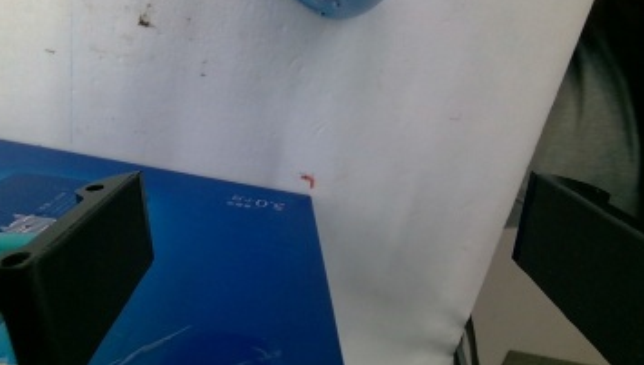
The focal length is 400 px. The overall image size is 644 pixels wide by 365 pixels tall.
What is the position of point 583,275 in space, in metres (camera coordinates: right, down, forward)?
(0.053, 0.019, 0.083)

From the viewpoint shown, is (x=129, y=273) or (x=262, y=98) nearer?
(x=129, y=273)

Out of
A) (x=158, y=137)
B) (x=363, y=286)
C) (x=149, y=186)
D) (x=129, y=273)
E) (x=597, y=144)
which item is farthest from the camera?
(x=597, y=144)

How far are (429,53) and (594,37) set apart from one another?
7.17 inches

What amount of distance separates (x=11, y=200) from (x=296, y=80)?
0.158 meters

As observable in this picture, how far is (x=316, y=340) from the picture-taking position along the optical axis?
13.1cm

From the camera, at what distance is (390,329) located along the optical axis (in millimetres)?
306

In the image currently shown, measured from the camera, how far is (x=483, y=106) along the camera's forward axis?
0.846 ft

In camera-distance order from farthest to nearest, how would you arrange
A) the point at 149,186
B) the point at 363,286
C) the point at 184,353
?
1. the point at 363,286
2. the point at 149,186
3. the point at 184,353

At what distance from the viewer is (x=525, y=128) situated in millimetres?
266

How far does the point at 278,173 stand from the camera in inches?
10.10

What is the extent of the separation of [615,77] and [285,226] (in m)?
0.308

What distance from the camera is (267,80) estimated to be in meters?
0.237

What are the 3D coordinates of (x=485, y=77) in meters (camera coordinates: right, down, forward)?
(0.102, -0.066, 0.252)

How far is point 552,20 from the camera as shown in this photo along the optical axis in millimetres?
245

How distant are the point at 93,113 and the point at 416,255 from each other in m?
0.234

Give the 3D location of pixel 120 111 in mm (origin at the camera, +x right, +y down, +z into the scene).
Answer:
(-123, -43, 232)

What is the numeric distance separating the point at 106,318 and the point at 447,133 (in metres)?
0.231

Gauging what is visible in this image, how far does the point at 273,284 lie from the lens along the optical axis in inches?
6.14

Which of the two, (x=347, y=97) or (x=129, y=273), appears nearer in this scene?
(x=129, y=273)

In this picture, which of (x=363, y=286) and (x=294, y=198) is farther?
(x=363, y=286)

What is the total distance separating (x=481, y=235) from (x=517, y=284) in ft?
3.288

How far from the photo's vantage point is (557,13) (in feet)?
0.800
